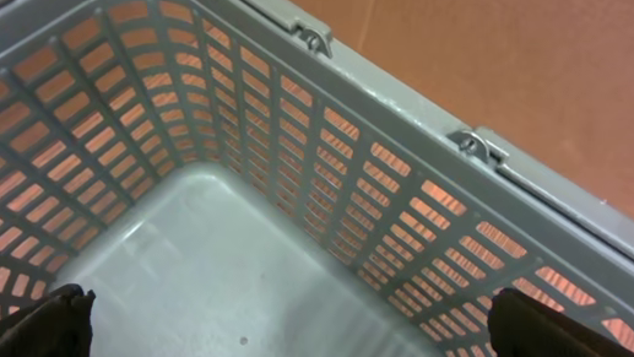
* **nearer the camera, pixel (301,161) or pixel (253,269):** pixel (301,161)
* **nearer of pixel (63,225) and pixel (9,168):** pixel (9,168)
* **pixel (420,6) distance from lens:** 388 millimetres
